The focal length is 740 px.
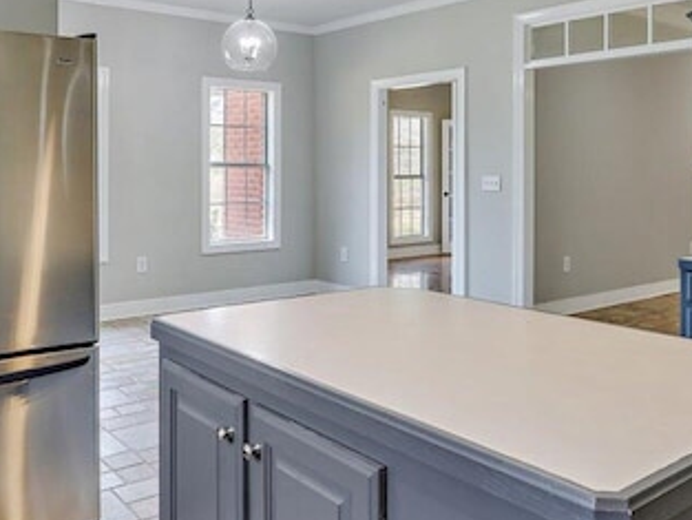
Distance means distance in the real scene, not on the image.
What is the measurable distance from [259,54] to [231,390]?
328cm

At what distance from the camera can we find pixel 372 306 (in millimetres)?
2132

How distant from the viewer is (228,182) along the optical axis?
271 inches

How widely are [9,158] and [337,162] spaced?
510cm

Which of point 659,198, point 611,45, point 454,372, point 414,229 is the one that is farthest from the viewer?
point 414,229

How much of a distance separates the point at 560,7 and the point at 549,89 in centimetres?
109

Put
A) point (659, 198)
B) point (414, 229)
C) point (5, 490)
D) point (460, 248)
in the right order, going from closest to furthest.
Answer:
point (5, 490)
point (460, 248)
point (659, 198)
point (414, 229)

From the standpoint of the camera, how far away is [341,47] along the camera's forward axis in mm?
7034

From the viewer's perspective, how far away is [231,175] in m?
6.90

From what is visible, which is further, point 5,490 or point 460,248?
point 460,248

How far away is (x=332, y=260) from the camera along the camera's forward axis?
292 inches

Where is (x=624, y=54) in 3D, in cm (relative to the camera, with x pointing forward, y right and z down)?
(489, 180, -135)

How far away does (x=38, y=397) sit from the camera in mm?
2433

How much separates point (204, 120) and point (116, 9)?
1.23m

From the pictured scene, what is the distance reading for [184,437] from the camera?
5.83 ft

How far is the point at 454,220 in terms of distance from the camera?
620 cm

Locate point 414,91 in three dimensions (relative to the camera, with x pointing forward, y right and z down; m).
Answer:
(10.54, 0.96, -2.43)

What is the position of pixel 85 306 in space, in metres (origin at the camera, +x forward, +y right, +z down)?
(2.51, -0.91, 0.16)

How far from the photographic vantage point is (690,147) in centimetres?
764

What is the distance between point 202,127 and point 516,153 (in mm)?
2746

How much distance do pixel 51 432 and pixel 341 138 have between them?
16.7ft

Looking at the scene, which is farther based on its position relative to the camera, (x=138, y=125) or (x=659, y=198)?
(x=659, y=198)

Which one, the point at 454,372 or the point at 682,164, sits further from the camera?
the point at 682,164
